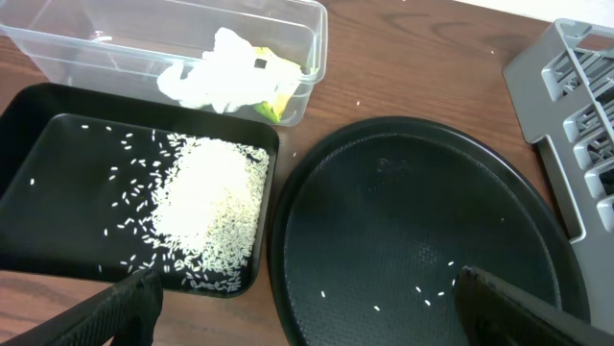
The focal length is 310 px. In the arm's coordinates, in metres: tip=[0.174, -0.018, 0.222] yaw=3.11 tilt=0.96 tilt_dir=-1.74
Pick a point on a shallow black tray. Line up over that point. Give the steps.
Shallow black tray: at (59, 214)
Spot straight below the gripper: (259, 321)
Offset right in the picture ≈ -0.205 m
Offset up in the picture ≈ 0.091 m
Picture right, in the arm's axes = (cos(yaw), sin(yaw)) = (cos(3.11), sin(3.11)) = (-1.000, 0.032)
Picture up, in the arm's axes = (-sin(yaw), cos(yaw)) = (-0.032, -1.000)
Move = offset right · picture right + offset up · picture up = -0.205 · (-1.000, 0.032) + 0.091 · (-0.032, -1.000) = (0.202, -0.098) m
New position = tip + move = (0.174, -0.018) + (0.202, -0.098) = (0.376, -0.116) m
Distance to move = √(0.202² + (-0.098)²) = 0.225 m
Lined up before the move (within 0.02 m)? 0.225 ≥ 0.02, so no
